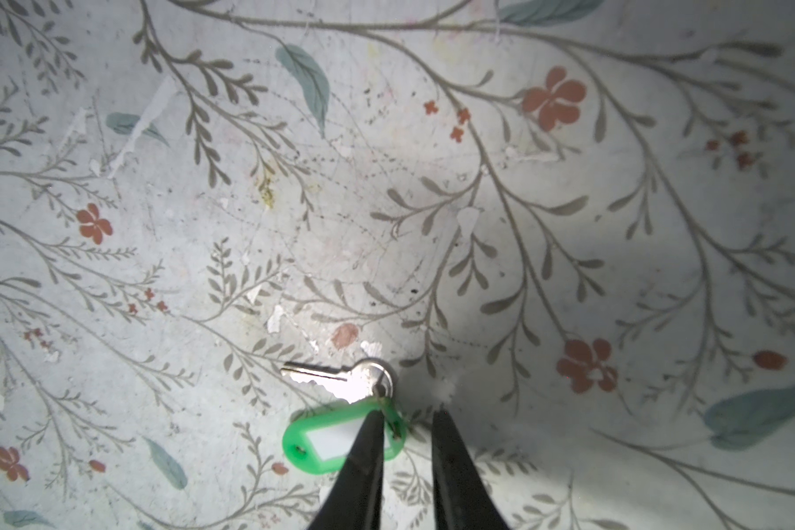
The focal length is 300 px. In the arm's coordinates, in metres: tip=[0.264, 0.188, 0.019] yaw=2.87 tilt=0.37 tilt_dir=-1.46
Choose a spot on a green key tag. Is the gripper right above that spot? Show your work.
Green key tag: at (319, 438)
Where the gripper would land: (409, 407)
Gap right in the image ≈ -0.033 m
Gap up in the image ≈ -0.013 m
Image right, in the arm's axes = (cos(yaw), sin(yaw)) = (cos(2.87), sin(2.87)) = (-0.963, 0.268)
Image up, in the arm's axes = (-sin(yaw), cos(yaw)) = (-0.268, -0.963)
Move = gap right × image right + gap up × image up = -0.033 × (-0.963, 0.268) + (-0.013) × (-0.268, -0.963) = (0.035, 0.004) m
Goal = tip + move = (0.264, 0.188) + (0.035, 0.004) = (0.299, 0.192) m
Length of the move = √(0.035² + 0.004²) = 0.035 m
Lined up (within 0.02 m)? 0.035 ≥ 0.02, so no
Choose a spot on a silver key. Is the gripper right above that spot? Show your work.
Silver key: at (360, 381)
Where the gripper would land: (409, 407)
Gap right in the image ≈ -0.017 m
Gap up in the image ≈ 0.008 m
Image right, in the arm's axes = (cos(yaw), sin(yaw)) = (cos(2.87), sin(2.87)) = (-0.963, 0.268)
Image up, in the arm's axes = (-sin(yaw), cos(yaw)) = (-0.268, -0.963)
Move = gap right × image right + gap up × image up = -0.017 × (-0.963, 0.268) + 0.008 × (-0.268, -0.963) = (0.014, -0.012) m
Goal = tip + move = (0.264, 0.188) + (0.014, -0.012) = (0.278, 0.176) m
Length of the move = √(0.014² + (-0.012)²) = 0.018 m
Lined up (within 0.02 m)? 0.018 < 0.02, so yes
